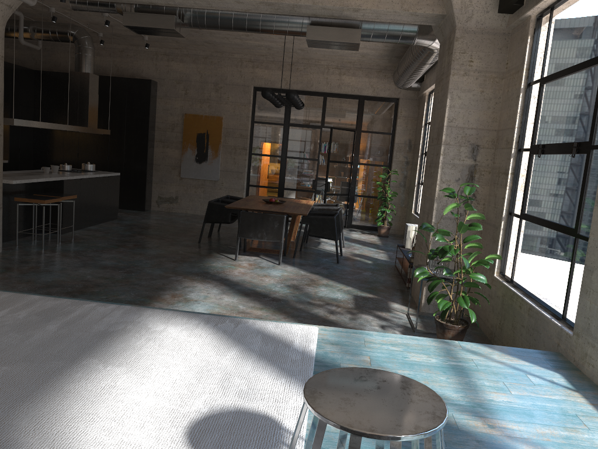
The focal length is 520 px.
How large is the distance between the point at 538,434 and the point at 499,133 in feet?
12.4

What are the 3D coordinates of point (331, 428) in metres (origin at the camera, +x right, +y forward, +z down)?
(0.15, 2.34, 0.92)

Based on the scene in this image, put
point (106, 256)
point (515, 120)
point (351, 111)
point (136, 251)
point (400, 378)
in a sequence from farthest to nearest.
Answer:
point (351, 111) > point (136, 251) > point (106, 256) > point (515, 120) > point (400, 378)

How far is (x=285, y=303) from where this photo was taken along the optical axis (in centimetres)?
577

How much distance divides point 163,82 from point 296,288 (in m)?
7.67

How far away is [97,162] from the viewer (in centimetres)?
1207

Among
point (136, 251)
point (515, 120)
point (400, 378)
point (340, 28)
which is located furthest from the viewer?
point (136, 251)

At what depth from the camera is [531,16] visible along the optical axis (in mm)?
4899

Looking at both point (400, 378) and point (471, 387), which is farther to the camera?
point (471, 387)

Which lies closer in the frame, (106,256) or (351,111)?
(106,256)

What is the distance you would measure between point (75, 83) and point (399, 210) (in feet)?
24.0

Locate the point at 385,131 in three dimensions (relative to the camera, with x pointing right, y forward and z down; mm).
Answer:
(2028, 12109, -2178)

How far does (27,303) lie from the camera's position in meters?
3.64

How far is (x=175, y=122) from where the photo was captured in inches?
481

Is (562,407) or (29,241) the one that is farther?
(29,241)

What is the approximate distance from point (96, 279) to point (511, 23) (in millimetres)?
5325

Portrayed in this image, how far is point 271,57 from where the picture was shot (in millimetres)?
11857

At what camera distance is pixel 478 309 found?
5646 millimetres

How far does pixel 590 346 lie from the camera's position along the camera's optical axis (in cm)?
323

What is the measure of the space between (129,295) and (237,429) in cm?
366

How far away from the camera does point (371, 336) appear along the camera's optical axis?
361 centimetres

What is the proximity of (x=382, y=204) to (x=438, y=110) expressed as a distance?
18.5 feet

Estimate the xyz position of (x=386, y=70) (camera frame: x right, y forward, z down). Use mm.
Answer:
(1973, 11703, -3477)
